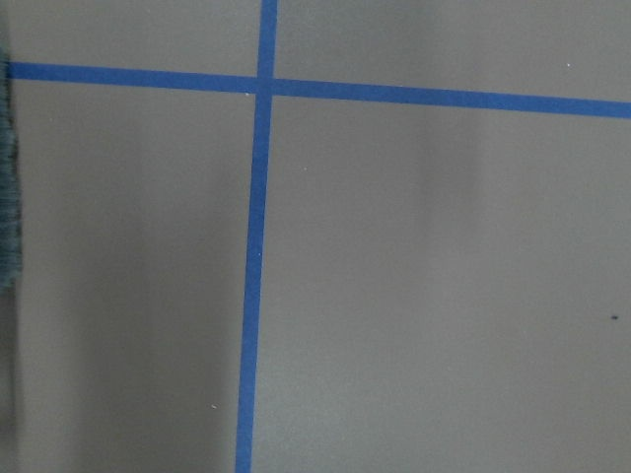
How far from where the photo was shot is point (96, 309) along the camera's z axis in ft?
0.924

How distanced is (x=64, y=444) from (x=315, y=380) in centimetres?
16.2

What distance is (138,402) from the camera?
0.936ft

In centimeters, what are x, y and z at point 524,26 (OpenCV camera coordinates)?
(12.8, -12.9, 28.1)

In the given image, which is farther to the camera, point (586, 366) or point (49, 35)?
point (586, 366)

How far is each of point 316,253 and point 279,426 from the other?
4.42 inches

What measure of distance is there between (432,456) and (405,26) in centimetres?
27.2

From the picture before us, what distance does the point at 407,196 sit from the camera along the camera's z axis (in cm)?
28.4

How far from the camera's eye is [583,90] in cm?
28.5

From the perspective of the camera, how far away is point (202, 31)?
275 mm

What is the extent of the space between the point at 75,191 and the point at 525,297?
287mm

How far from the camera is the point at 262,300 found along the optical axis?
28.5 centimetres

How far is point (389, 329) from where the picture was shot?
288 mm

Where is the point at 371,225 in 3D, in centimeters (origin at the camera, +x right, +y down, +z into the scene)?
(3.4, -0.6, 28.5)

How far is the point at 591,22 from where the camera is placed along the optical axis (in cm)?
28.2

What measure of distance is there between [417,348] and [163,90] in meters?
0.225

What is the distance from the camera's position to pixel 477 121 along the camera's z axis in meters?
0.283

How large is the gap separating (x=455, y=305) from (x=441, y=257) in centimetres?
3.2

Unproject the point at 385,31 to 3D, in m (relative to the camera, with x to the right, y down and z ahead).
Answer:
(0.042, -0.125, 0.279)
